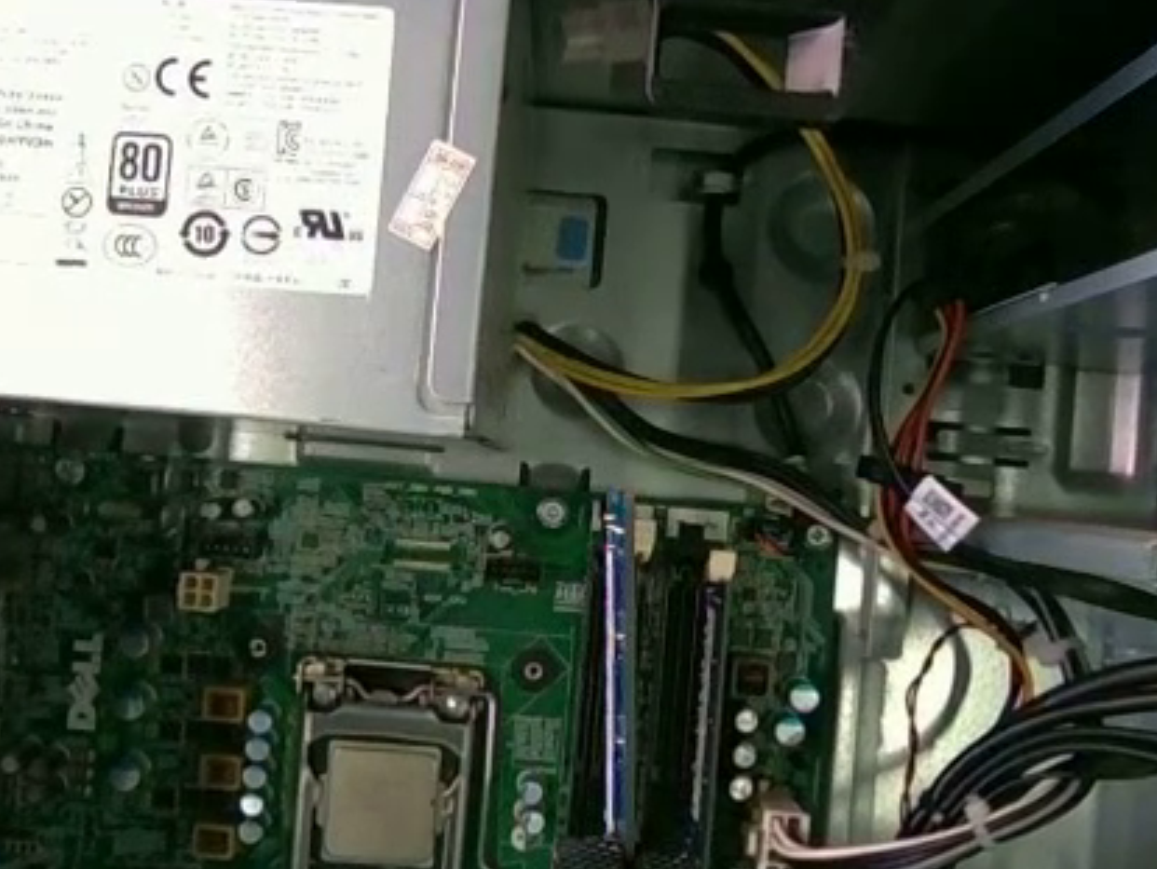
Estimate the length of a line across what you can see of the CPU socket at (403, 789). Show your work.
Real size ≈ 4.4 cm
Edge pixels: (300, 781), (467, 794)
Apparent size = sqrt((467 - 300)^2 + (794 - 781)^2) = 168 px
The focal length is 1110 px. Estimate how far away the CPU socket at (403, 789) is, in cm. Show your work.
Distance = focal length * real size / apparent size = 1110 * 4.4 / 168 = 29.1 cm
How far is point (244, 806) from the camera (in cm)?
29.0
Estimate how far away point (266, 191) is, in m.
0.161
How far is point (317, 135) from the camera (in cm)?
16.1
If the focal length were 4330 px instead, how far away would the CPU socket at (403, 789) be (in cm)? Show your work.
Distance = focal length * real size / apparent size = 4330 * 4.4 / 168 = 113.4 cm
